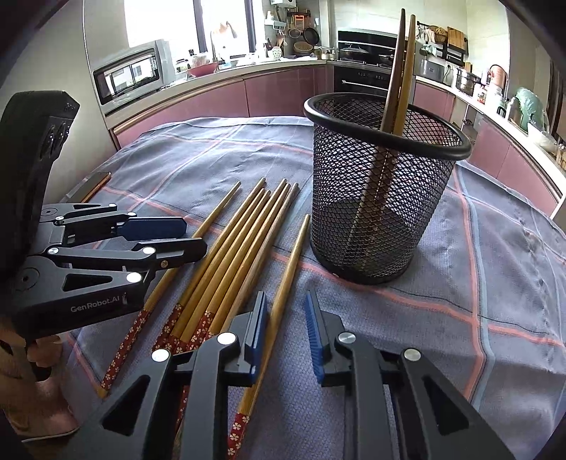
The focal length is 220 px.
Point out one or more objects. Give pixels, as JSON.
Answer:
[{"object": "microwave", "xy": [131, 71]}]

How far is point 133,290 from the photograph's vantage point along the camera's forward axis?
0.255ft

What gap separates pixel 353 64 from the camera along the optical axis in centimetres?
150.5

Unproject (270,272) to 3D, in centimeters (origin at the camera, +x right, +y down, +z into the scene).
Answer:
(-1.0, 1.9, 14.3)

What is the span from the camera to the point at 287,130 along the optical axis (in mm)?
286

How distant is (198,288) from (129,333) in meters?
0.063

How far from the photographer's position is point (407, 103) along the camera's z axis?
3.88 inches

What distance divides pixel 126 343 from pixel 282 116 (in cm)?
36.6

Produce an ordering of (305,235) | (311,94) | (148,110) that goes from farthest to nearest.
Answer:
1. (311,94)
2. (148,110)
3. (305,235)

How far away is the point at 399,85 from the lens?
0.316 ft

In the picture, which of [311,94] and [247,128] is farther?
[311,94]

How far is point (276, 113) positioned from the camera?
126.5 centimetres

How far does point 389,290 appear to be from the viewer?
0.414 ft

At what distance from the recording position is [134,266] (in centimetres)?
9.5

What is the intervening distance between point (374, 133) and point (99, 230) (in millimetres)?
185

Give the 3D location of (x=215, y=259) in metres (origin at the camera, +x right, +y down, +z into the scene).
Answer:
(-0.048, 0.010, 0.148)

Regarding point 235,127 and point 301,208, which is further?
point 235,127

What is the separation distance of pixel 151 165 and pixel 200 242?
0.223 m
